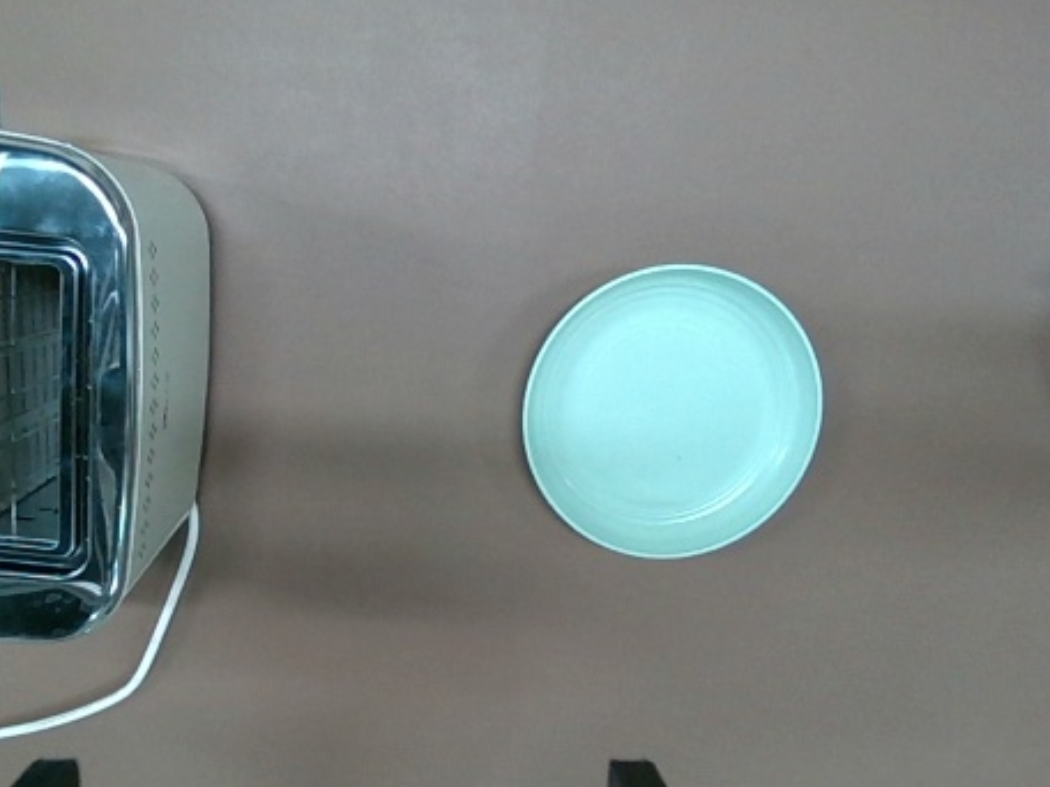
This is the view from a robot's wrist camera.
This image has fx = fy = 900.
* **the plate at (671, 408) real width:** 19.9 cm
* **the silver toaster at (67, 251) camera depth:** 40.8 cm
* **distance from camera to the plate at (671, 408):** 60.7 cm
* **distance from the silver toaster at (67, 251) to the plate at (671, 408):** 39.5 cm
